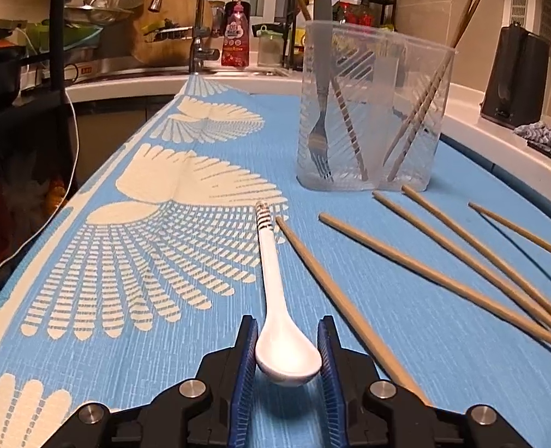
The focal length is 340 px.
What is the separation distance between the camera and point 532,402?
0.110 metres

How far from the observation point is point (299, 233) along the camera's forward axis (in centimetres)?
23.9

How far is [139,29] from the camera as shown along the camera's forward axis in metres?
1.042

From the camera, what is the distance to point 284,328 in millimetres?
123

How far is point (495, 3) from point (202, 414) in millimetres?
1239

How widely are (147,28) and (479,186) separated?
1042 mm

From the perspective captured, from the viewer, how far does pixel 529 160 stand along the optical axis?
0.350 m

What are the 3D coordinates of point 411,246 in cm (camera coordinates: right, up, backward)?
(10.0, -1.6, -23.2)

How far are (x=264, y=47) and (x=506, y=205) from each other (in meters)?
1.091

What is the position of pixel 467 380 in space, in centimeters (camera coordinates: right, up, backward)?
(9.1, -7.4, -12.7)

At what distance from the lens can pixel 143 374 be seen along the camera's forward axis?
0.125 metres

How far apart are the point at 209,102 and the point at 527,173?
0.534m

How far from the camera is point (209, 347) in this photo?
145 mm

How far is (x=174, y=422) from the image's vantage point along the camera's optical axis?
0.065 m

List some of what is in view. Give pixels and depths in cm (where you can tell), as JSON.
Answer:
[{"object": "blue cloth", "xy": [158, 268], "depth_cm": 18.7}, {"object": "white ceramic spoon", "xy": [276, 300]}, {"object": "holder", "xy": [371, 103], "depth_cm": 28.0}]

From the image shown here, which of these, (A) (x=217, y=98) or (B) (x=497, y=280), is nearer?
(B) (x=497, y=280)

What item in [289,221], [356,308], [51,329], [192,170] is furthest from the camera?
[192,170]

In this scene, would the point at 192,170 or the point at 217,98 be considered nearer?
the point at 192,170
